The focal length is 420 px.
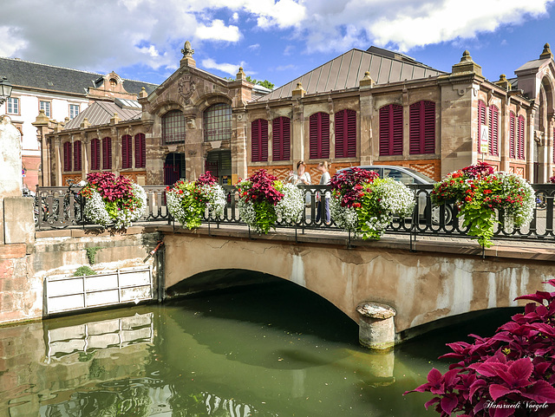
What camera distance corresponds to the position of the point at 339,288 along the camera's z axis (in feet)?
29.3

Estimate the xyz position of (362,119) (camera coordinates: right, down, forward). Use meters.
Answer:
(3.58, -3.74, 17.77)

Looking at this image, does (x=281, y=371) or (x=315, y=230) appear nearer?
(x=281, y=371)

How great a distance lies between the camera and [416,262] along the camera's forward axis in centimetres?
791

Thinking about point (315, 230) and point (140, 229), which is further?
point (140, 229)

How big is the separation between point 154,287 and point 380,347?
276 inches

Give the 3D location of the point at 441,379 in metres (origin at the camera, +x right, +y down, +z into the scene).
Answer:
(1.02, 1.06, 2.63)

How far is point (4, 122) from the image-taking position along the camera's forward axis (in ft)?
34.5

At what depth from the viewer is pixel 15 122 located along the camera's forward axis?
145 ft

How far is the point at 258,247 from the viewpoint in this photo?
10234mm

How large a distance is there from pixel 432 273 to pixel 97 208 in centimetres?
847

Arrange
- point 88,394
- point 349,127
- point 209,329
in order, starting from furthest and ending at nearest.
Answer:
point 349,127 → point 209,329 → point 88,394

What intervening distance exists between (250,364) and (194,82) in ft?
58.2

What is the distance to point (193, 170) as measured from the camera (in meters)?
23.3

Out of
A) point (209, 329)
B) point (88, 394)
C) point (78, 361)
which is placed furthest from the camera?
point (209, 329)

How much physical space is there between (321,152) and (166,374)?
13.1 metres

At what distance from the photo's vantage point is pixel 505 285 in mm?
6918

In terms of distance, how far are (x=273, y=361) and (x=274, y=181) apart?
151 inches

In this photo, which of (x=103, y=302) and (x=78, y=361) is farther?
(x=103, y=302)

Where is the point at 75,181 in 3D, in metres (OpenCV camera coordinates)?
(-14.34, -1.90, 30.06)

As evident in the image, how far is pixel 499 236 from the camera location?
7.17m

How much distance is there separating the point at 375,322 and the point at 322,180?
4209mm

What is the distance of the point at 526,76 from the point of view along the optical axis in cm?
2083
